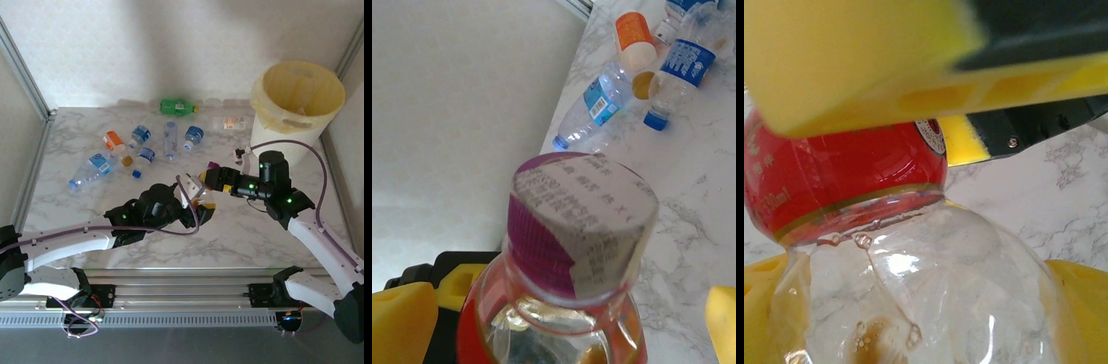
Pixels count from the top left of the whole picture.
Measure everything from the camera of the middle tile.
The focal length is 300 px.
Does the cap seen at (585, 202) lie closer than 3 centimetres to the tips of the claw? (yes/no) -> No
